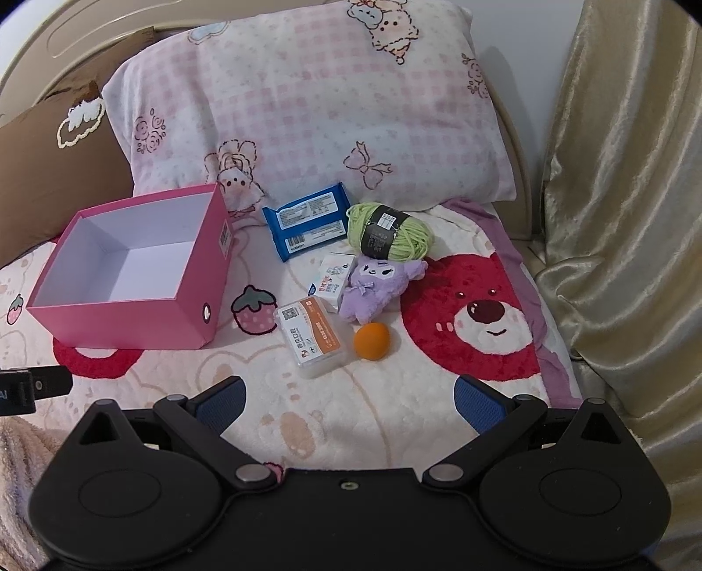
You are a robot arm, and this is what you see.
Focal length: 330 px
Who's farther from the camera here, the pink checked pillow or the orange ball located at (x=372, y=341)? The pink checked pillow is the more distant one.
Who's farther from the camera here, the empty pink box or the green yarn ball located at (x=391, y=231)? The green yarn ball is the more distant one.
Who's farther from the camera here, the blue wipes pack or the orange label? The blue wipes pack is the more distant one.
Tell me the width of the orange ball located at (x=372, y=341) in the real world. Around 44 mm across.
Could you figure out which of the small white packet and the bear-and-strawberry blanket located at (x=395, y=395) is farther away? The small white packet is further away.
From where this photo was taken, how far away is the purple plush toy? Depth: 392 mm.
